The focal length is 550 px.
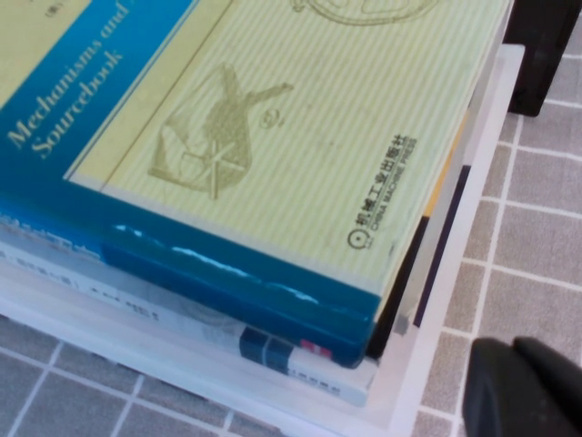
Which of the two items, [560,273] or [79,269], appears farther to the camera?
[560,273]

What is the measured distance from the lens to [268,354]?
0.676 ft

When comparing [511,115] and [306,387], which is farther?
[511,115]

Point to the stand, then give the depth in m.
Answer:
(546,54), 0.280 m

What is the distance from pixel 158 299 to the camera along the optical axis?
212 mm

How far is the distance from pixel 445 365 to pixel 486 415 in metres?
0.16

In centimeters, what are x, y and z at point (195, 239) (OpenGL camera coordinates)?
(-2.9, -0.3, -16.8)

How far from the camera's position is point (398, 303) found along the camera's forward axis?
6.81 inches

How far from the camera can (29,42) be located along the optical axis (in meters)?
0.22

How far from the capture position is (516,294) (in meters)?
0.27

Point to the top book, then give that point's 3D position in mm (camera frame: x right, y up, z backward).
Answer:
(274, 136), at (-5, 31, -182)

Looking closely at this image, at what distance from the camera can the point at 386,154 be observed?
0.567ft

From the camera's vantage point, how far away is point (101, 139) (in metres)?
0.19

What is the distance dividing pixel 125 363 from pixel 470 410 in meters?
0.15

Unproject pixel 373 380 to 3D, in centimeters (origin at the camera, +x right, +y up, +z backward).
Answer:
(2.8, -5.0, -18.7)

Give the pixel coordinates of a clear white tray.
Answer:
[437,306]

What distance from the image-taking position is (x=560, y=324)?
0.850 ft

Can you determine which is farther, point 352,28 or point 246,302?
point 352,28

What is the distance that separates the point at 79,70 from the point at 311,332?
134 millimetres

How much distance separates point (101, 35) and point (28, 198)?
0.242 feet
